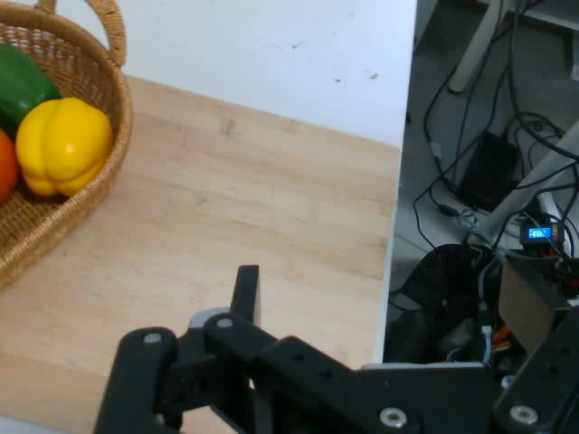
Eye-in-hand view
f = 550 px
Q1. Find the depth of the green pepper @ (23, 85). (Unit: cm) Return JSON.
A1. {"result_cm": 49.7}

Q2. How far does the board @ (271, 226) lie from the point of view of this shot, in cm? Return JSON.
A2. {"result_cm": 54.1}

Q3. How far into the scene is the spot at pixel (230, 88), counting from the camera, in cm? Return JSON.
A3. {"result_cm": 62.9}

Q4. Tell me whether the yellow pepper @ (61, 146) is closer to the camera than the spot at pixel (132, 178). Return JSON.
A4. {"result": true}

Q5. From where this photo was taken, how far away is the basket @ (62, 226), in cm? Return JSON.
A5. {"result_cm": 44.6}

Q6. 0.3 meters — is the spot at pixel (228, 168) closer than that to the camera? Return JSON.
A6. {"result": false}

